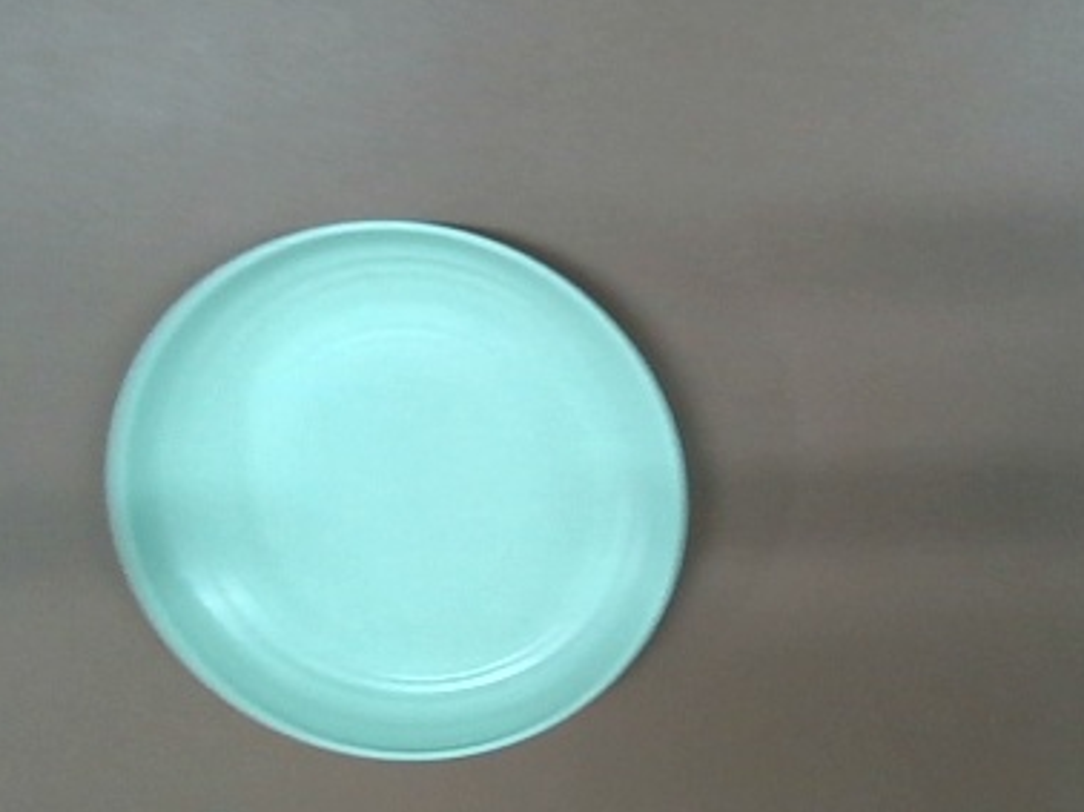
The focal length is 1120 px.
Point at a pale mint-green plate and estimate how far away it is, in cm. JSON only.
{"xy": [394, 463], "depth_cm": 40.7}
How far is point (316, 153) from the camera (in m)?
0.379
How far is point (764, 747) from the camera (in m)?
0.449
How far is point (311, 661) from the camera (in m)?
0.426
